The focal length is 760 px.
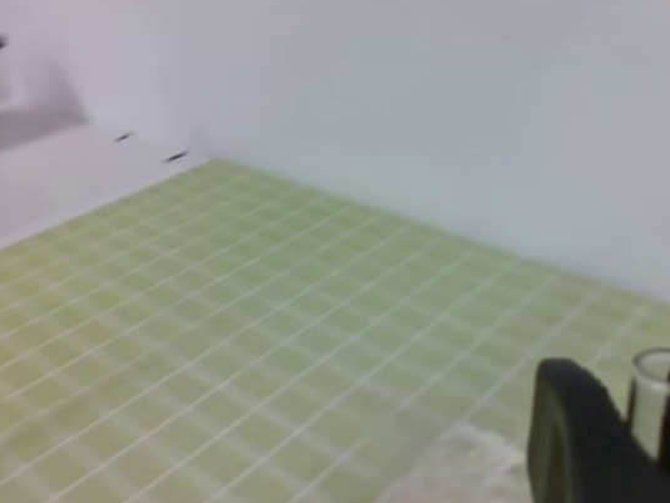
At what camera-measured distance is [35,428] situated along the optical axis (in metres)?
0.612

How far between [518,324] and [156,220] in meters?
0.469

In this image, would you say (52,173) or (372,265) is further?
(52,173)

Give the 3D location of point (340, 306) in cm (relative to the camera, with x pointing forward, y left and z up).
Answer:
(77.0, -0.6, -5.6)

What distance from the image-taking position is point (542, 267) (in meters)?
0.818

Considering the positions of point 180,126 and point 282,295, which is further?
point 180,126

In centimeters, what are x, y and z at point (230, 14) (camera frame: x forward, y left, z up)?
(98.0, 13.3, 30.2)

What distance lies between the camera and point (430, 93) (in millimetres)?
819

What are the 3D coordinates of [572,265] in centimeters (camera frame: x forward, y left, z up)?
(78.8, -24.5, -1.4)

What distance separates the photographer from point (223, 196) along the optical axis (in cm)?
101.1

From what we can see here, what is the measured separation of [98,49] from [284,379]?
30.25 inches

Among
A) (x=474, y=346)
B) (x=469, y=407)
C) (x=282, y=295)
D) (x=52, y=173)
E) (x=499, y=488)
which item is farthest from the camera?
(x=52, y=173)

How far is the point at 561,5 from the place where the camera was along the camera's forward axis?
0.687 m

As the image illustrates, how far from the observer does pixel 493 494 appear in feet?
1.750

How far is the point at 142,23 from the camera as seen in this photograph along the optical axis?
43.62 inches

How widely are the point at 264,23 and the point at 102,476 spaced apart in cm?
59.2

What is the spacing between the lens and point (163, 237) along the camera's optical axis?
909mm

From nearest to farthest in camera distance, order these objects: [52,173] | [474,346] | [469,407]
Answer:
[469,407] < [474,346] < [52,173]

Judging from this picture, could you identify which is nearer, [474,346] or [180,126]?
[474,346]

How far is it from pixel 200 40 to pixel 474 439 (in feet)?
2.247

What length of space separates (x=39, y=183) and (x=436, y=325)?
0.646m

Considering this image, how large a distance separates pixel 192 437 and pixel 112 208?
1.541 ft

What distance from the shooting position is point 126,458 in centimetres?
57.9
